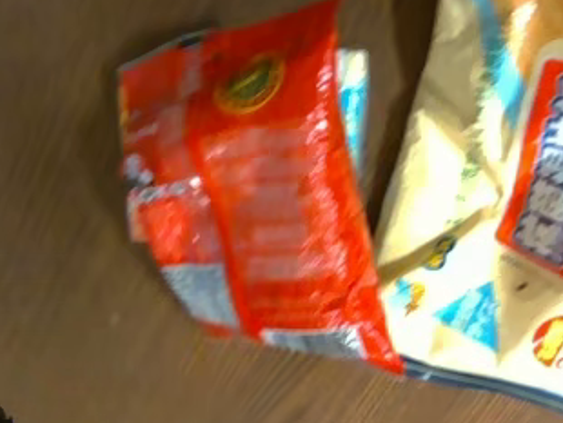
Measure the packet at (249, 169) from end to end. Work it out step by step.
True size ≈ 13.4 cm
Edge pixels: (233, 29), (271, 344)
Size in pixels = √((271 − 233)² + (344 − 29)²) = 317 px
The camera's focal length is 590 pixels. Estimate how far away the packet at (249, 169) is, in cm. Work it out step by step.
Distance from the camera = focal length × true size / size in pixels = 590 × 13.4 / 317 = 24.9 cm
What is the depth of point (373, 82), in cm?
28.1
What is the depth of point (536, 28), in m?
0.23
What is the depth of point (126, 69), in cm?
27.3
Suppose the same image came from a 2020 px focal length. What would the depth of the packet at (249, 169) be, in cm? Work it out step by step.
Distance from the camera = focal length × true size / size in pixels = 2020 × 13.4 / 317 = 85.4 cm
